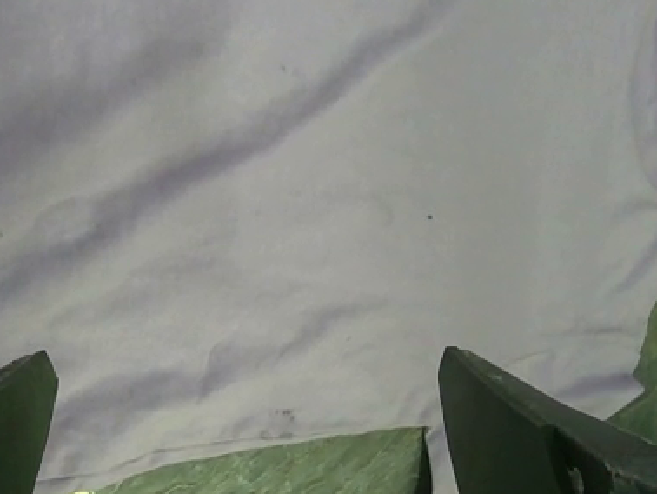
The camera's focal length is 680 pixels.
pixel (84, 200) range from camera: 24 cm
distance camera to pixel (261, 421): 31 cm
pixel (459, 451) distance from viewpoint: 14 cm
pixel (33, 381) depth from viewpoint: 13 cm
pixel (273, 70)-to-pixel (357, 230) depth gap: 4 cm
